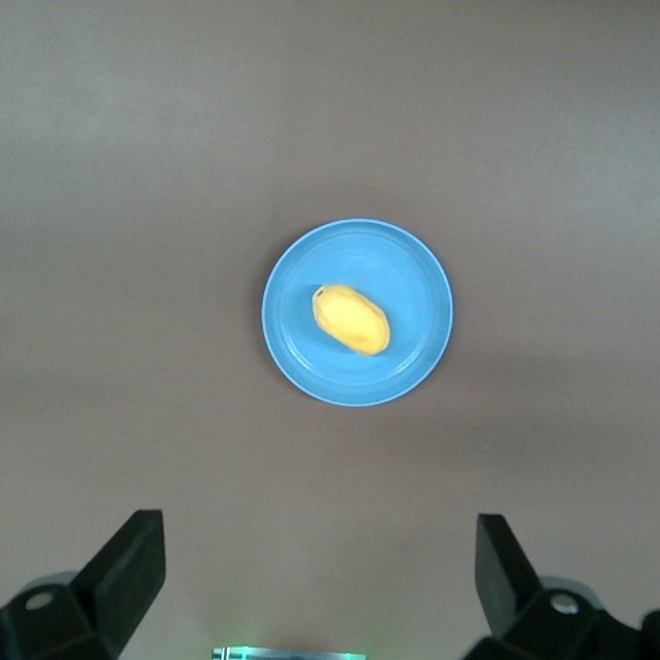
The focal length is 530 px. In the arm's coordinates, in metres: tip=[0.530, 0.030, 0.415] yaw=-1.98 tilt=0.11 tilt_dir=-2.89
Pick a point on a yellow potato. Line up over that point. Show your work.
Yellow potato: pixel (345, 312)
Going straight down, the gripper lands at: (319, 319)
Gap right in the image ≈ 0.025 m
Gap up in the image ≈ 0.008 m
Image right, in the arm's axes = (cos(yaw), sin(yaw)) = (cos(-1.98), sin(-1.98)) = (-0.398, -0.917)
Image up, in the arm's axes = (-sin(yaw), cos(yaw)) = (0.917, -0.398)
Move = gap right × image right + gap up × image up = 0.025 × (-0.398, -0.917) + 0.008 × (0.917, -0.398) = (-0.003, -0.026) m
Target = tip + move = (0.530, 0.030) + (-0.003, -0.026) = (0.527, 0.004) m
Length of the move = √((-0.003)² + (-0.026)²) = 0.026 m
Already lined up (within 0.02 m)? 0.026 ≥ 0.02, so no
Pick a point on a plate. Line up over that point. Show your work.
Plate: pixel (366, 255)
Going straight down, the gripper lands at: (319, 319)
Gap right in the image ≈ 0.049 m
Gap up in the image ≈ 0.060 m
Image right, in the arm's axes = (cos(yaw), sin(yaw)) = (cos(-1.98), sin(-1.98)) = (-0.398, -0.917)
Image up, in the arm's axes = (-sin(yaw), cos(yaw)) = (0.917, -0.398)
Move = gap right × image right + gap up × image up = 0.049 × (-0.398, -0.917) + 0.060 × (0.917, -0.398) = (0.036, -0.069) m
Target = tip + move = (0.530, 0.030) + (0.036, -0.069) = (0.566, -0.039) m
Length of the move = √(0.036² + (-0.069)²) = 0.078 m
Already lined up (within 0.02 m)? 0.078 ≥ 0.02, so no
